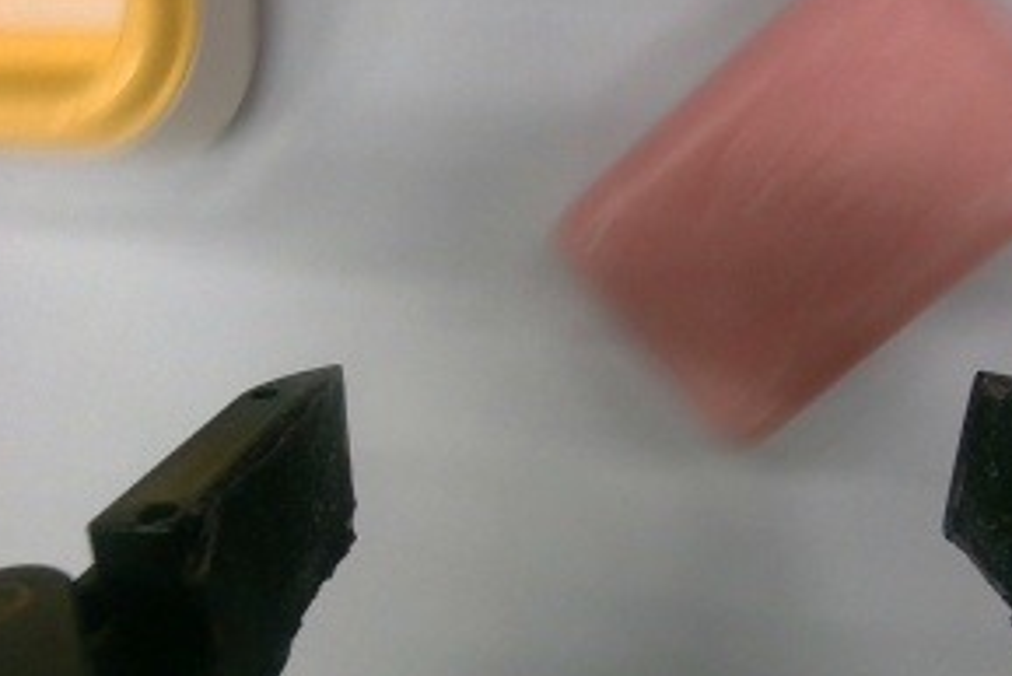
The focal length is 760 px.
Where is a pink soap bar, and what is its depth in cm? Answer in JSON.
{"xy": [828, 183], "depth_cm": 11.9}
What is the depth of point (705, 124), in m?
0.121
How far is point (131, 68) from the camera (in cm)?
12.4
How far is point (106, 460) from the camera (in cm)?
17.5
